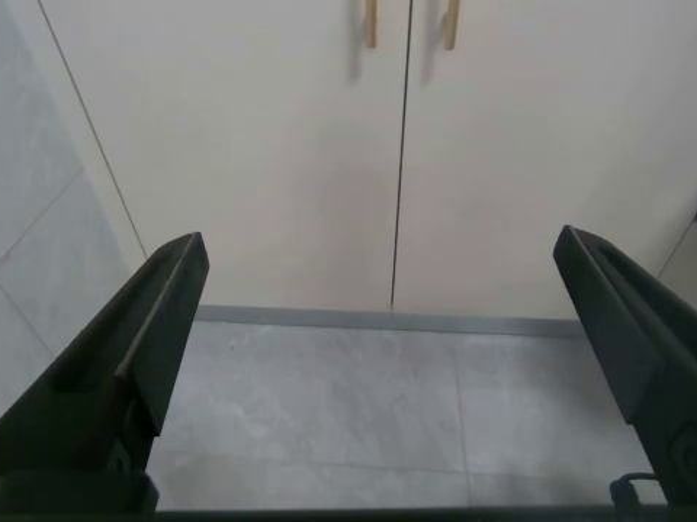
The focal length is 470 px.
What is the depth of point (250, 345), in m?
0.891
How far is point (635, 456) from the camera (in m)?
0.744
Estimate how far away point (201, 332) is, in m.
0.911
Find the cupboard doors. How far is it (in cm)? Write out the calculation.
Pixel: (249, 160)
Edge pixels: (105, 155), (398, 155)
Span in pixels = 398 − 105 = 293 px
Real span ≈ 37.8 cm
Depth = focal length × real span / span in pixels = 470 × 37.8 / 293 = 60.6 cm
